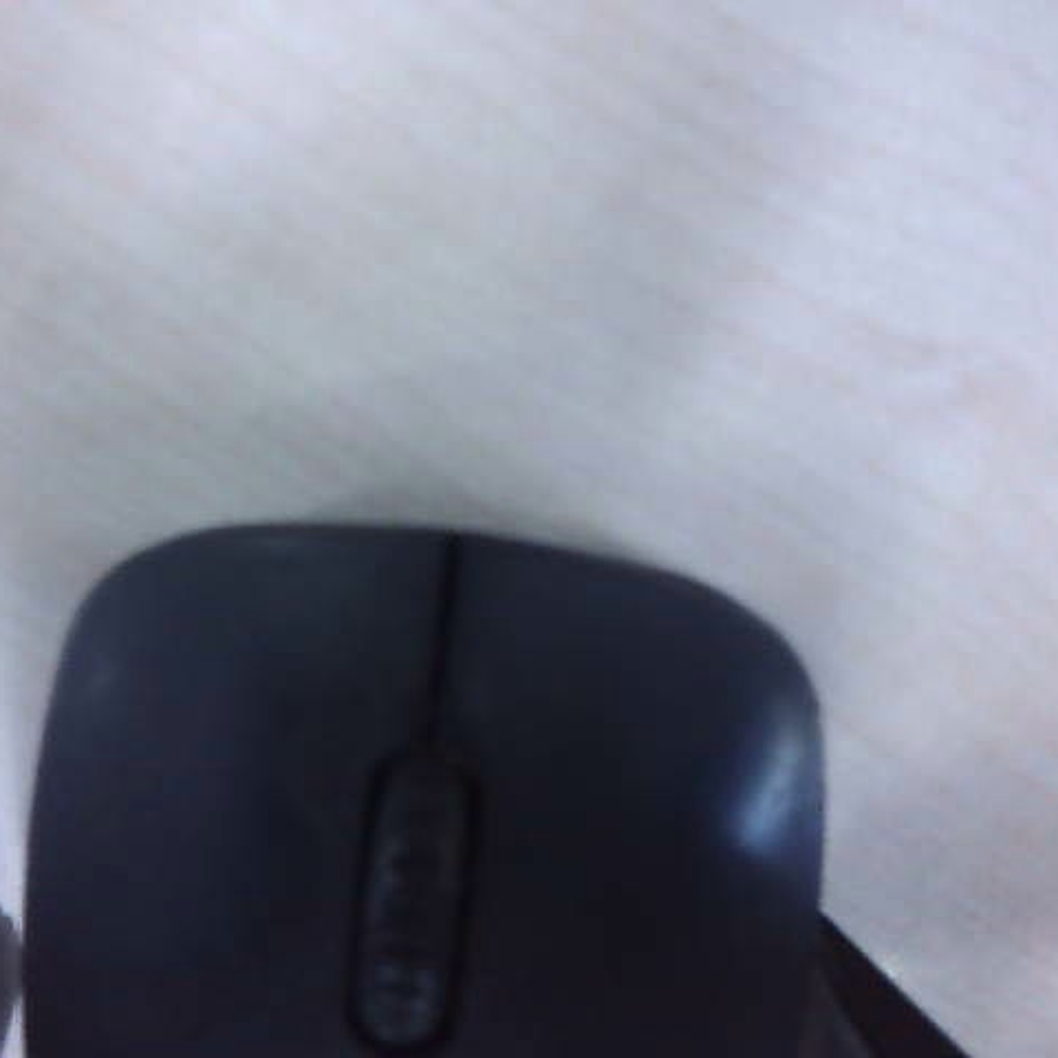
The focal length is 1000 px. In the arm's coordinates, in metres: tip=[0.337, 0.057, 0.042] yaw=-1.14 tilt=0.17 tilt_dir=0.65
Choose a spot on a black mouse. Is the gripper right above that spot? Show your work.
Black mouse: at (417, 818)
Where the gripper would land: (399, 915)
Offset right in the image: about 0.003 m
Offset up in the image: about 0.015 m
Image right, in the arm's axes = (cos(yaw), sin(yaw)) = (cos(-1.14), sin(-1.14)) = (0.418, -0.909)
Image up, in the arm's axes = (-sin(yaw), cos(yaw)) = (0.909, 0.418)
Move = offset right * image right + offset up * image up = 0.003 * (0.418, -0.909) + 0.015 * (0.909, 0.418) = (0.015, 0.004) m
Goal = tip + move = (0.337, 0.057) + (0.015, 0.004) = (0.352, 0.061) m
Length of the move = sqrt(0.015^2 + 0.004^2) = 0.016 m
Lined up (within 0.02 m)? 0.016 < 0.02, so yes
